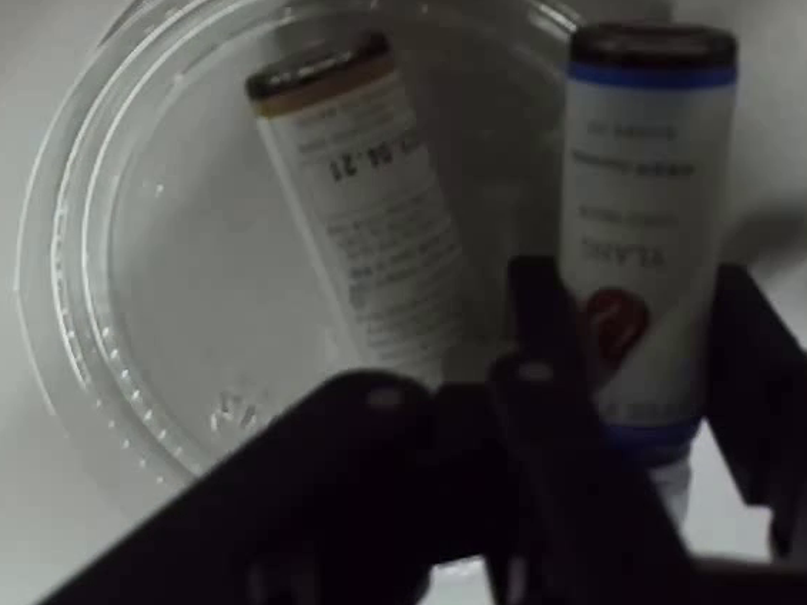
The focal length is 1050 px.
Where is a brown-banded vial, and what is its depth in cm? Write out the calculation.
Pixel: (328, 97)
Endpoints: (305, 241), (442, 191)
Size in pixels = sqrt((442 - 305)**2 + (241 - 191)**2) = 146 px
True size ~ 2.3 cm
Depth = focal length * true size / size in pixels = 1050 * 2.3 / 146 = 16.5 cm
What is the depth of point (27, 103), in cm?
18.9
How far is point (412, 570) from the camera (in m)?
0.122
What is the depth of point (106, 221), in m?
0.194
